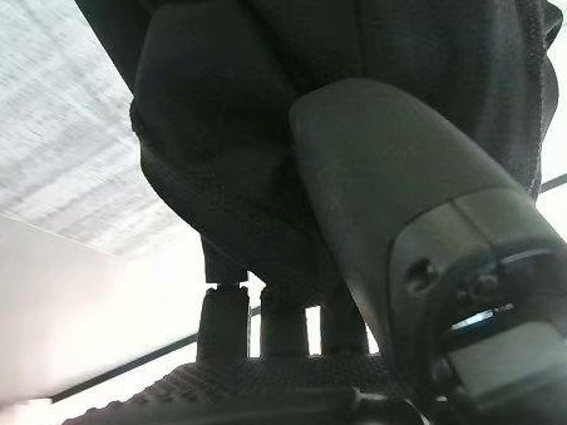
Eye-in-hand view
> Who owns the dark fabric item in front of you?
I can't tell who owns it from the photo.
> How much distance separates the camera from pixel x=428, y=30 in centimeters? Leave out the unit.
8
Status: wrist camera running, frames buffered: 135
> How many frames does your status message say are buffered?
The status message says 135 frames are buffered.
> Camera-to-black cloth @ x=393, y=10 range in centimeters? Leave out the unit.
8
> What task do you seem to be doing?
Handling a piece of fabric
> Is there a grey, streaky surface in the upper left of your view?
Yes, there is.
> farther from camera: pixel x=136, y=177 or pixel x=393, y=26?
pixel x=136, y=177
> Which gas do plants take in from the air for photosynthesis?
Plants take in carbon dioxide for photosynthesis.
